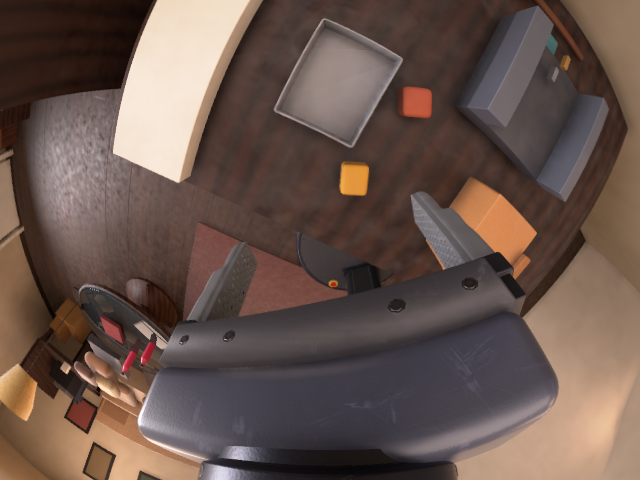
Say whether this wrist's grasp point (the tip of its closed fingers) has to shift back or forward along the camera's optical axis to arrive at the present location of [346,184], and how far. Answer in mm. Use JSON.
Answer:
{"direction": "forward", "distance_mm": 197}

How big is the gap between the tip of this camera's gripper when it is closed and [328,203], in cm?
25.2

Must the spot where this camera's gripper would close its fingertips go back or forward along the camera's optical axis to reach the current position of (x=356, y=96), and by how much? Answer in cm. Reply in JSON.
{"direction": "forward", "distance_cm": 14.9}

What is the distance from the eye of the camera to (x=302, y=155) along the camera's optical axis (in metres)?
0.361

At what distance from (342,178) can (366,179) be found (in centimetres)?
3.6

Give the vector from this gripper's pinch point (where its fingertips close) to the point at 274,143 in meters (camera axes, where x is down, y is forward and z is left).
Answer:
(-0.143, 0.196, 0.076)

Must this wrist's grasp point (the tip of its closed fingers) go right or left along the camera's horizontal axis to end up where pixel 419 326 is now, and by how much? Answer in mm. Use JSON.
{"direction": "right", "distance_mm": 17}

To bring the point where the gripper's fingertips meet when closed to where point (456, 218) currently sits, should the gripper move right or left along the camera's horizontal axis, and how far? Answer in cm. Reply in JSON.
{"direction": "right", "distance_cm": 5.9}

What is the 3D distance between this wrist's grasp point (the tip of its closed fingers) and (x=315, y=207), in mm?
255

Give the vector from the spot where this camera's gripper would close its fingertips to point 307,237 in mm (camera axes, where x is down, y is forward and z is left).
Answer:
(-6, 1003, 65)

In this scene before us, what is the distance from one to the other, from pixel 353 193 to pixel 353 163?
4.5cm

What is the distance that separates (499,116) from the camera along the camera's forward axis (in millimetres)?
222

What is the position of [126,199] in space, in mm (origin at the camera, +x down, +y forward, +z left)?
(-287, 1332, 1370)

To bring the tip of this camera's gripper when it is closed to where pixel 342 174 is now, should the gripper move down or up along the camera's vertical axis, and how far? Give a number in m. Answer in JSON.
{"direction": "up", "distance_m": 0.090}

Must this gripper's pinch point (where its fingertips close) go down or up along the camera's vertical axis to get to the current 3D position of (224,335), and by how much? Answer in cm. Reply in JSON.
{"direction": "down", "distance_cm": 3.6}

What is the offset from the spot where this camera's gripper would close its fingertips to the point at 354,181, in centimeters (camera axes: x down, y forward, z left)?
(-8.1, 19.4, -4.5)

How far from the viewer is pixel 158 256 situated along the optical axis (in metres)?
1.572

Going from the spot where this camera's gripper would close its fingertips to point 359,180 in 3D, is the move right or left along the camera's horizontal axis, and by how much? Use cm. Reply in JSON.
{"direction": "right", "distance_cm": 5.3}

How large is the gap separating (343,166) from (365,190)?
0.050 metres

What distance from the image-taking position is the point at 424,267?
1.524ft
